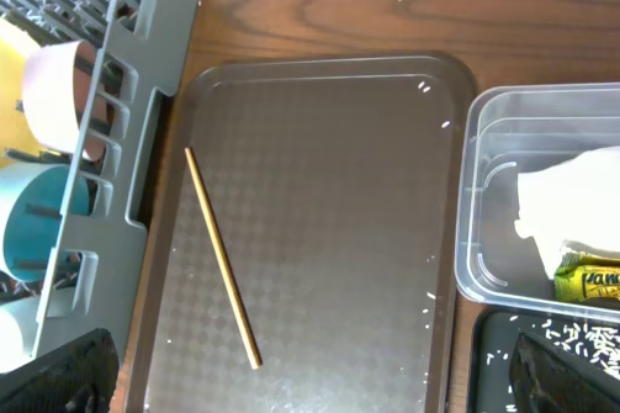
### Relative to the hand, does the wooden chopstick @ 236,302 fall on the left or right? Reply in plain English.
Measured against the claw, the wooden chopstick @ 236,302 lies left.

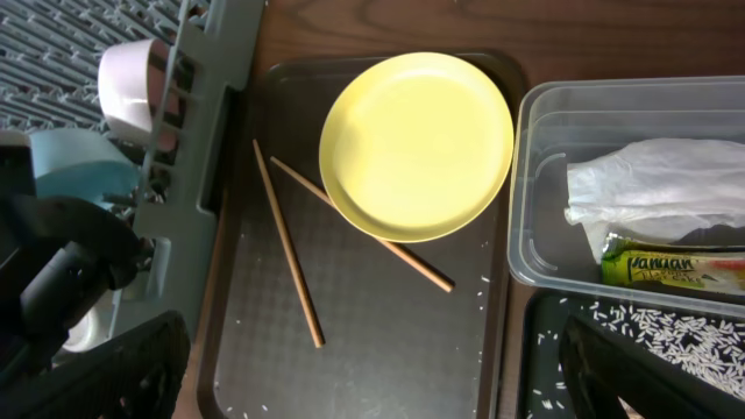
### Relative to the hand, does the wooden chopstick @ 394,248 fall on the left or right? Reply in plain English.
Measured against the claw, the wooden chopstick @ 394,248 lies right.

